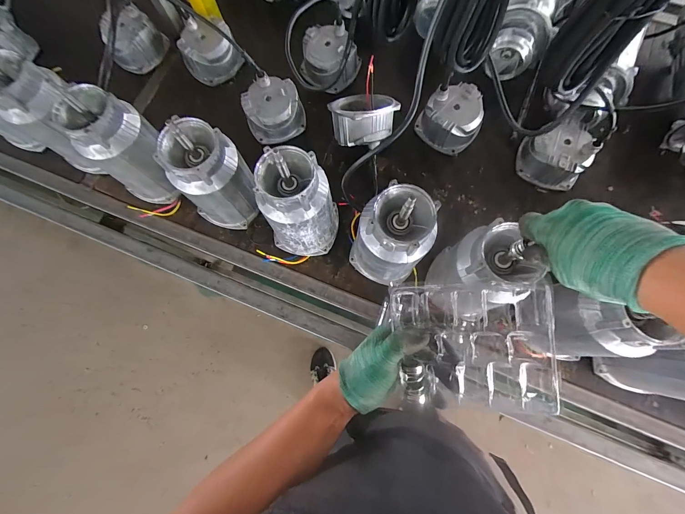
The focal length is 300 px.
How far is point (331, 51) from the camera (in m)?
0.660
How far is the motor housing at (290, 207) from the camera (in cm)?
52.5
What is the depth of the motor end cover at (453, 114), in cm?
65.4
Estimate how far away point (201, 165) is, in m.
0.500
